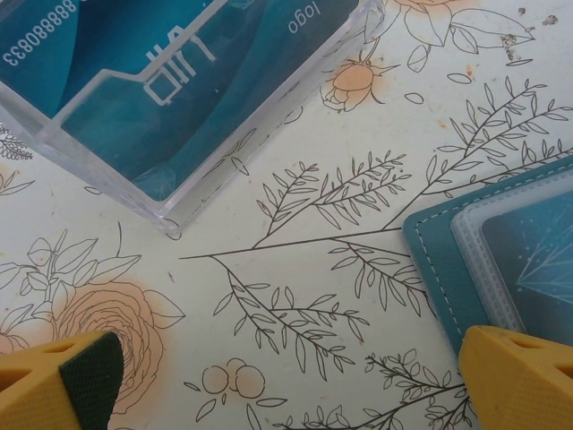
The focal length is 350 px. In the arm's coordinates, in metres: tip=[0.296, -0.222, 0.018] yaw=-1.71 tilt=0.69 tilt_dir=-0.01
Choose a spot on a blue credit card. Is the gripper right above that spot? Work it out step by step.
Blue credit card: at (530, 237)
Going straight down, the gripper lands at: (294, 341)
Offset right in the picture ≈ 0.065 m
Offset up in the picture ≈ 0.026 m
Picture right, in the arm's axes = (cos(yaw), sin(yaw)) = (cos(-1.71), sin(-1.71)) = (-0.139, -0.990)
Picture up, in the arm's axes = (-sin(yaw), cos(yaw)) = (0.990, -0.139)
Move = offset right × picture right + offset up × picture up = 0.065 × (-0.139, -0.990) + 0.026 × (0.990, -0.139) = (0.017, -0.068) m
Goal = tip + move = (0.296, -0.222) + (0.017, -0.068) = (0.313, -0.290) m
Distance to move = √(0.017² + (-0.068)²) = 0.070 m
Lined up (within 0.02 m)? 0.070 ≥ 0.02, so no
